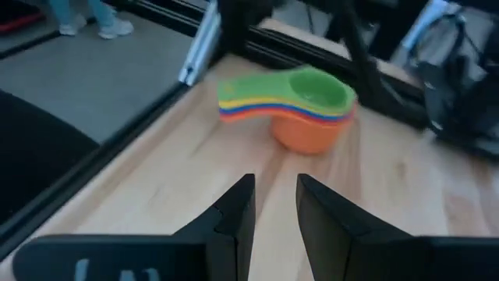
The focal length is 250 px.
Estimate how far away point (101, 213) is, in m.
0.20
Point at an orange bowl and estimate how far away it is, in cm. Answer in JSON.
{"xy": [309, 139], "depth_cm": 26.9}
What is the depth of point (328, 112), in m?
0.24
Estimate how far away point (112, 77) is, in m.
1.49
